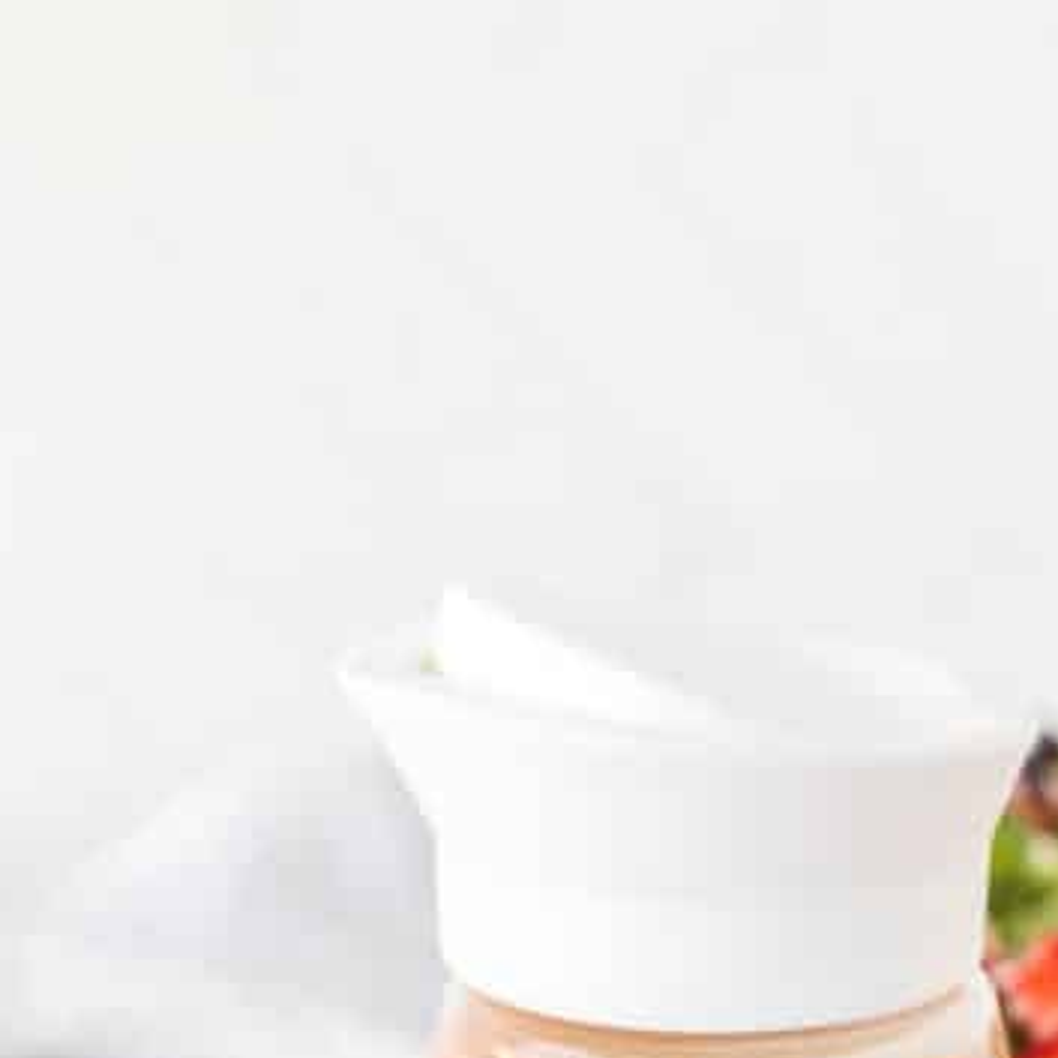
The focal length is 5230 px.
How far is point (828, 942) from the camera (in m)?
0.584
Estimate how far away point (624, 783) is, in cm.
56.9
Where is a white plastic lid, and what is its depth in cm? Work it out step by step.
Pixel: (690, 822)
Edge pixels: (349, 696), (984, 882)
Span in pixels = √((984 − 349)² + (882 − 696)²) = 662 px
Real span ≈ 7.4 cm
Distance from the camera = focal length × real span ÷ span in pixels = 5230 × 7.4 ÷ 662 = 58.5 cm
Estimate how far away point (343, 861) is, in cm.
90.3
